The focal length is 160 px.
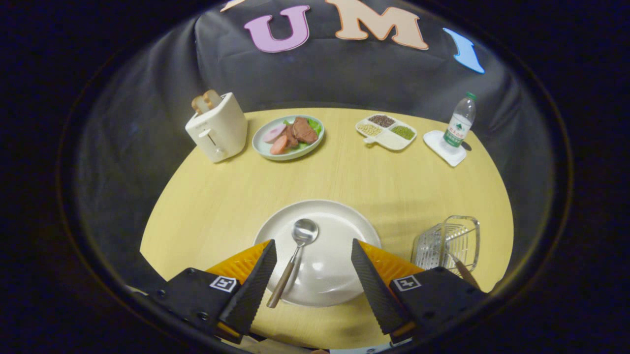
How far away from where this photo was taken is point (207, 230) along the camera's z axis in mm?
299

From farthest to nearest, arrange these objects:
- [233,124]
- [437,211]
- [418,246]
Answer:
1. [233,124]
2. [437,211]
3. [418,246]

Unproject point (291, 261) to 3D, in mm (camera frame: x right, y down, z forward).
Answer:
(-42, 144, 228)

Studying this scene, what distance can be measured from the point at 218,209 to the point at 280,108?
0.59 meters

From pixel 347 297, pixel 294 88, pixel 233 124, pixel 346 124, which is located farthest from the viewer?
pixel 294 88

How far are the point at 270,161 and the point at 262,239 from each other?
23.4cm

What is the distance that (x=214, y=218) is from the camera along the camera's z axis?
0.32 meters

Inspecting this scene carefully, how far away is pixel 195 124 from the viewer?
0.30 m

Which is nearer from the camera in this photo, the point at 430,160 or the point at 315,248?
the point at 315,248

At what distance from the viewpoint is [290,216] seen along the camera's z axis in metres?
0.28

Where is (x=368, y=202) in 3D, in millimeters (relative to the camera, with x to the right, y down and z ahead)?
(100, 43, 306)

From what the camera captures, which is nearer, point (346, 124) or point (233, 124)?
point (233, 124)

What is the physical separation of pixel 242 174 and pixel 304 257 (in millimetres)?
282

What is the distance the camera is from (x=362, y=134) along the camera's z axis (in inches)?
16.99

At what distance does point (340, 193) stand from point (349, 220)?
0.243 feet

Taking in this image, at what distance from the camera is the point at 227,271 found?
0.08 m

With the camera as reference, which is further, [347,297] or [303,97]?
[303,97]

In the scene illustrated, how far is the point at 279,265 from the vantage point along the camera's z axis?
0.23 meters

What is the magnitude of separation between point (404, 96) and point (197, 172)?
803mm

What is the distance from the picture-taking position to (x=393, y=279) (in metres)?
0.07

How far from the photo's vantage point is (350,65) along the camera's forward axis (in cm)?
41.6

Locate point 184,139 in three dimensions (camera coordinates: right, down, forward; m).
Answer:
(-0.886, -0.331, 0.754)

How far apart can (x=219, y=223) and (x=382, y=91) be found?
710 millimetres
